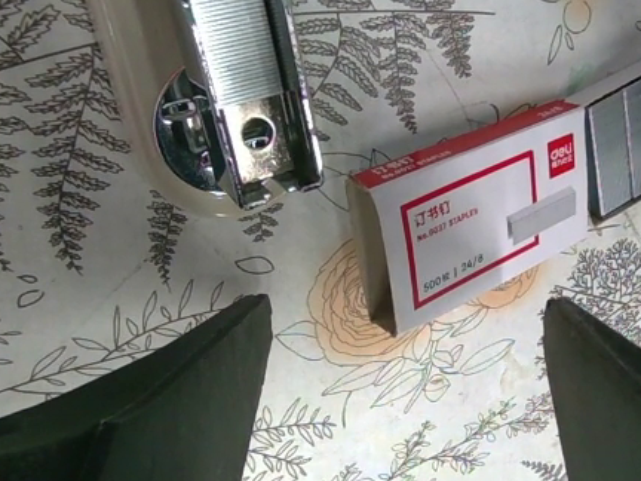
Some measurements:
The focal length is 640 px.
Can you tell how far the spot at 140,440 is from the camera? Measure in mm.
84

In this picture, how far from the camera is the spot at 296,466? Measure in mm.
182

In terms of distance from the camera, by what margin does the spot at 107,86 exceed the spot at 120,426? Measure in mm.
48

how far is it the spot at 296,466 to the spot at 140,440
Measure in mm.
106

Checking: how far is the spot at 291,178 from my camera right now? Measure in mm.
111

Could you estimate how far the spot at 364,293 is from the camera? Measure in mm.
167

